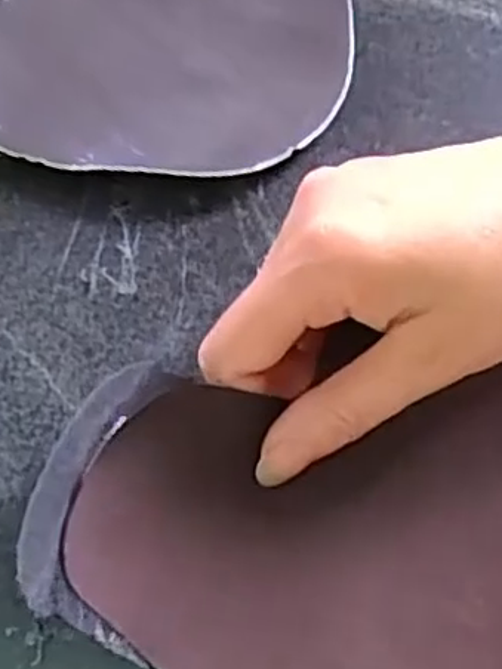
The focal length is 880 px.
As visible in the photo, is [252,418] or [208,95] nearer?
[252,418]

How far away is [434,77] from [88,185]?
0.467 ft

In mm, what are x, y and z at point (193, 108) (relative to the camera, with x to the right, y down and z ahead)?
(-21, -84, 337)

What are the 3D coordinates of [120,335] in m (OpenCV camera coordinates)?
(-0.044, 0.001, 0.303)

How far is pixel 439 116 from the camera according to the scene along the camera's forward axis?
0.344 meters

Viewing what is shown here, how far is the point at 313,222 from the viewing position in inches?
9.18

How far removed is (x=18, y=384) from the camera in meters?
0.296

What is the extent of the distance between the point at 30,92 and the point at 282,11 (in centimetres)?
10.3

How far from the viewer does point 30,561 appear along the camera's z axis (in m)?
0.229

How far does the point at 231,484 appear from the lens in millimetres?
249

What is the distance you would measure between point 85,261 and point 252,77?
3.75 inches

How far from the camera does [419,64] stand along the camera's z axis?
0.356 meters

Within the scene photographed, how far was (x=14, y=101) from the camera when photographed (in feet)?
1.105

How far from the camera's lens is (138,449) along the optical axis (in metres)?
0.242

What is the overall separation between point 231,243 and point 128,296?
0.137 feet

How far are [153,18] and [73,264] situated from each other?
0.361ft

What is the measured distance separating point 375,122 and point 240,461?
0.522ft

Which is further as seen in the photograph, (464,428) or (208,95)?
(208,95)

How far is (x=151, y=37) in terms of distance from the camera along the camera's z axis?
354 mm

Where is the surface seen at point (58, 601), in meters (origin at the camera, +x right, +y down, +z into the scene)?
(-0.049, 0.069, 0.226)

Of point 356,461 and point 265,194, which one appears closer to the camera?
point 356,461
